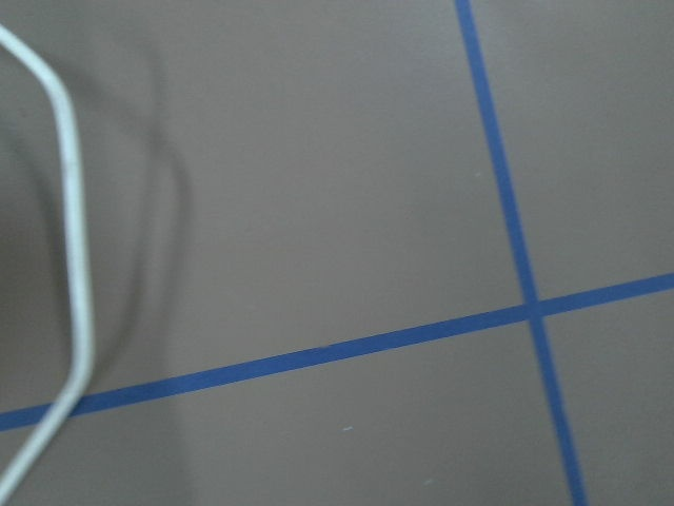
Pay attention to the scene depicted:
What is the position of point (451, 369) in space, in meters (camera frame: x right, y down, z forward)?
(0.076, 0.076, 0.324)

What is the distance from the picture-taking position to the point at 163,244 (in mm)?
302

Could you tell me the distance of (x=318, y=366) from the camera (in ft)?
1.036

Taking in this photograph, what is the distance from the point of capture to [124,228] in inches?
11.86

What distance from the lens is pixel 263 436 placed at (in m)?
0.307

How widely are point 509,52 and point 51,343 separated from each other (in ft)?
1.151

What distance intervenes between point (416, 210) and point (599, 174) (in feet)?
0.426

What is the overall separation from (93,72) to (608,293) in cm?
36.4

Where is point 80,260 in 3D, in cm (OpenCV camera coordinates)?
(-15.6, 0.4, 29.6)

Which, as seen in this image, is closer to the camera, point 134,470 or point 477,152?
point 134,470

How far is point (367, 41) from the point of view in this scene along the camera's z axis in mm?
325

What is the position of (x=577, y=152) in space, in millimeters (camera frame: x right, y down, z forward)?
(165, -70, 334)

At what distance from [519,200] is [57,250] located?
0.298 meters

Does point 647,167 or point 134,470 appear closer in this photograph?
point 134,470

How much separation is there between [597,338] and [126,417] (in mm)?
310

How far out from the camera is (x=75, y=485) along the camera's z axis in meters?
0.297

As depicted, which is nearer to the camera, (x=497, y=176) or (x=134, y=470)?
(x=134, y=470)

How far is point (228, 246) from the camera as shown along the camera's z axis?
0.310 m

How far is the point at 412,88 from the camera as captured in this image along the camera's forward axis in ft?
1.078

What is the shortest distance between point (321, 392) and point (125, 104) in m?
0.219

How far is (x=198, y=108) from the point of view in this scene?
30.9cm
